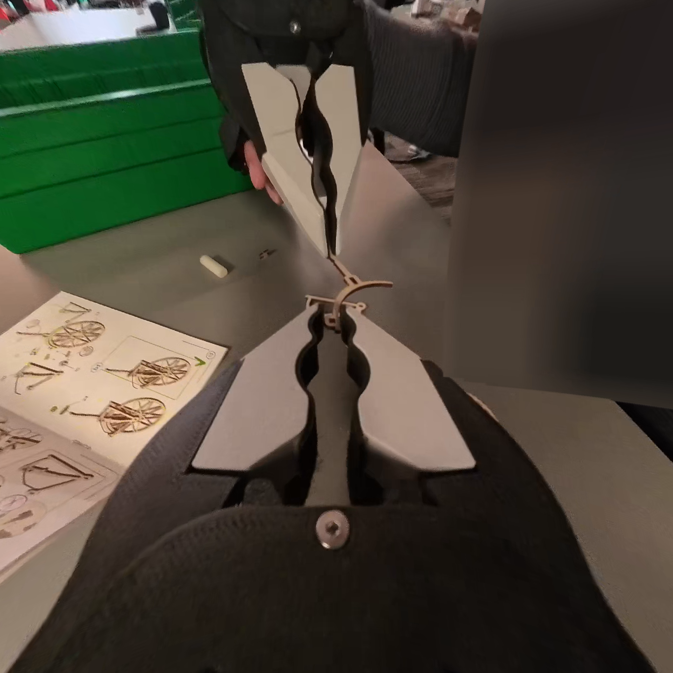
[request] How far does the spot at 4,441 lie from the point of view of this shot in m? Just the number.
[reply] 0.153
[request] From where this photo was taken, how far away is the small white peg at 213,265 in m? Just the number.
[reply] 0.245
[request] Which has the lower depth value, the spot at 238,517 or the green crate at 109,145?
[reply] spot at 238,517
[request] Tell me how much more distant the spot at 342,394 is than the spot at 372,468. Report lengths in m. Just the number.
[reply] 0.113
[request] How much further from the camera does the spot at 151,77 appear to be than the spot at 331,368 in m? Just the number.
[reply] 0.158
